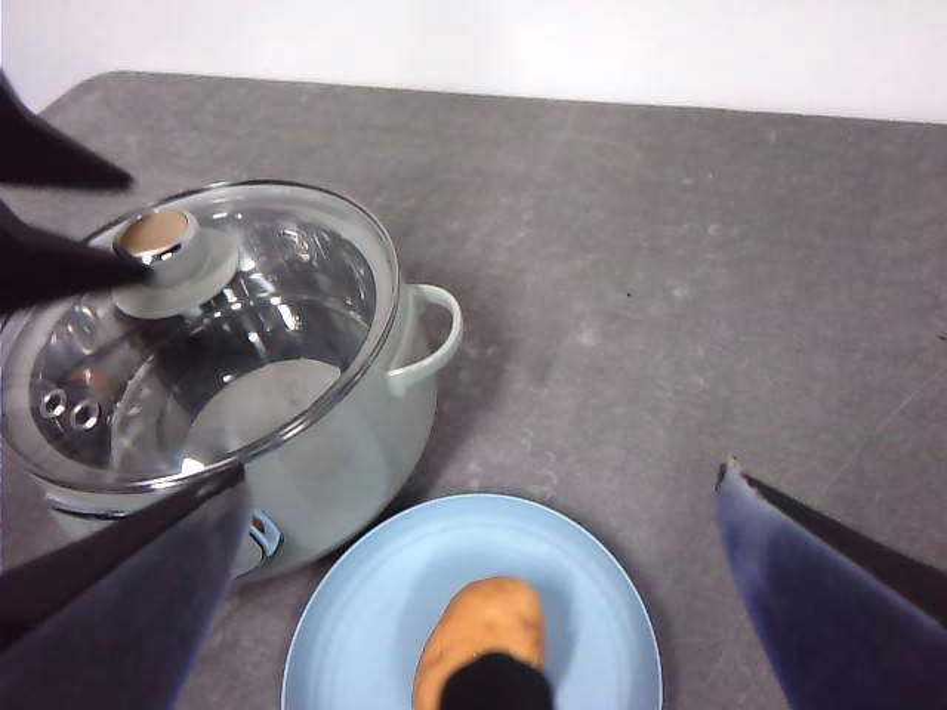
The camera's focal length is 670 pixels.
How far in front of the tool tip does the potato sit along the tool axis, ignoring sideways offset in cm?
15.1
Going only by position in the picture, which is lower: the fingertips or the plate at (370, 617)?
the plate at (370, 617)
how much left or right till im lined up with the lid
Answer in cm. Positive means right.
-23.0
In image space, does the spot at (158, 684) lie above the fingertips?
no
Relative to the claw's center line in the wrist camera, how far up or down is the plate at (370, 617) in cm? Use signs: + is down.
21.7
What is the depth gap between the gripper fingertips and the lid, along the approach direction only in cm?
31.9
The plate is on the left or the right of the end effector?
left
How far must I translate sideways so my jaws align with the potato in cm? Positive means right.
0.5
